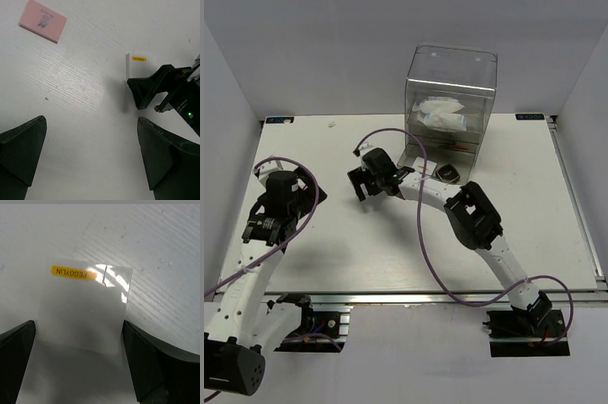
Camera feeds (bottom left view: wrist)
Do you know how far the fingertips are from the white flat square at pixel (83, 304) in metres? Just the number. 0.019
